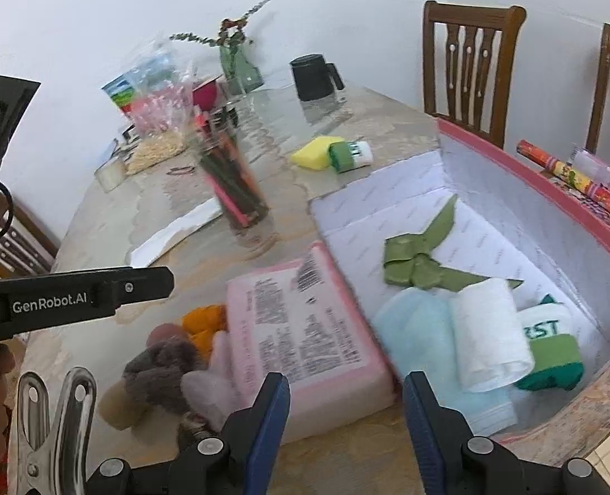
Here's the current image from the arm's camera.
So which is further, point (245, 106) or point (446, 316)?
I think point (245, 106).

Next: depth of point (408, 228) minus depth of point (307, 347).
Point (408, 228) is farther by 5.1 in.

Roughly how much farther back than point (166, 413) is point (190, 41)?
27.2 in, approximately.

